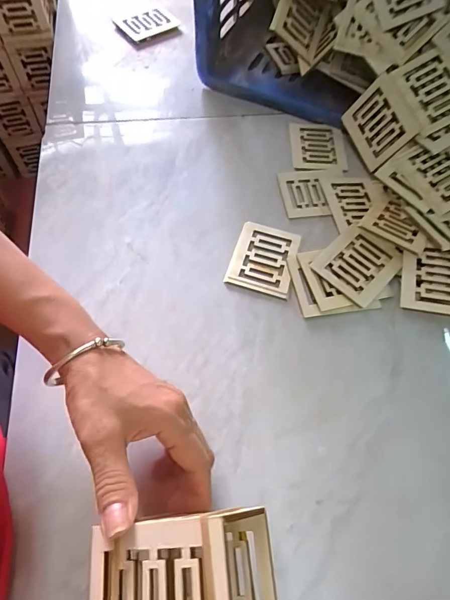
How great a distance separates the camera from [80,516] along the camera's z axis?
11.48 inches

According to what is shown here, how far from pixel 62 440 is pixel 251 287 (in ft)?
0.706

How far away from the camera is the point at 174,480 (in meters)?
0.292

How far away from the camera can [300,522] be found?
11.85 inches

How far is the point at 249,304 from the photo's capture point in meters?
0.390

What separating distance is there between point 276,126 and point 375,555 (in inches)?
18.33

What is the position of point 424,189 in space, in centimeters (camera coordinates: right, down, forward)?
(20.8, -11.6, 41.6)

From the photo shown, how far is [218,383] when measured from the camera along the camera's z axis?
0.349 meters

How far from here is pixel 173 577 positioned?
0.198m

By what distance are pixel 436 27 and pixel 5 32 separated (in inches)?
21.36

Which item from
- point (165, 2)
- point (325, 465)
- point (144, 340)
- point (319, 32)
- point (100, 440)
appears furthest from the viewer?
point (165, 2)

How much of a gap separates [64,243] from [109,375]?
20.7 cm

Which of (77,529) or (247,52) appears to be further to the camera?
(247,52)

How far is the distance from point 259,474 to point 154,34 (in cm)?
59.4

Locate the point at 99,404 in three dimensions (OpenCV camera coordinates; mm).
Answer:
(-76, 64, 242)

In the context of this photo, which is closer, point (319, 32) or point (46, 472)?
point (46, 472)

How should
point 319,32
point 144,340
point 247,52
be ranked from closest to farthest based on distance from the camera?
1. point 144,340
2. point 319,32
3. point 247,52

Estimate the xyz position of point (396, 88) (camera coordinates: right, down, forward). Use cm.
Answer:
(18.5, -22.9, 43.0)

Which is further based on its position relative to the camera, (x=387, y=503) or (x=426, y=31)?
(x=426, y=31)

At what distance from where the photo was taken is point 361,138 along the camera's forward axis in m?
0.467

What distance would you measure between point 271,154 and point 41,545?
0.446m

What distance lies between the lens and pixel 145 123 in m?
0.503

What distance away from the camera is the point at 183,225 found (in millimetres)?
423
